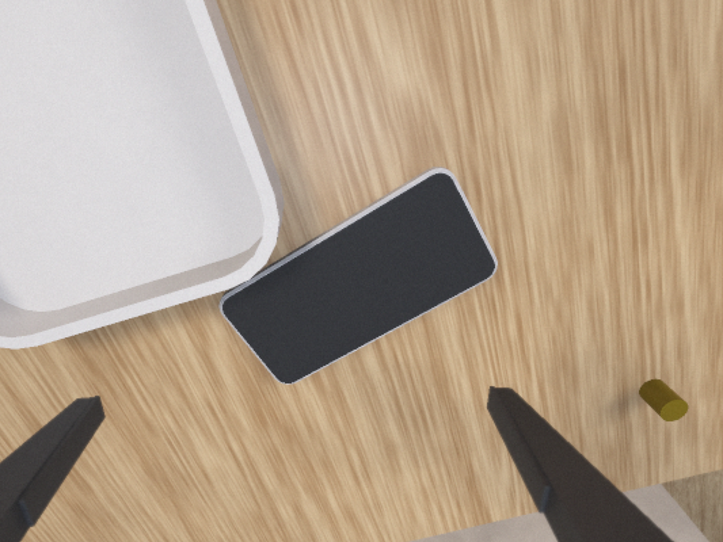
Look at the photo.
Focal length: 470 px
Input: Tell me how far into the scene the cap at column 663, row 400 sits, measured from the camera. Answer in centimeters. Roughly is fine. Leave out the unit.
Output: 29
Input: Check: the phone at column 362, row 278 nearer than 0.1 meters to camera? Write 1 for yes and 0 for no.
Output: 0
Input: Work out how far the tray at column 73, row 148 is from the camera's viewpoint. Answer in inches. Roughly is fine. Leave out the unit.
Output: 9
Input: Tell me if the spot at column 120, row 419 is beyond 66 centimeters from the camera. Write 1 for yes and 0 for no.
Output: 0
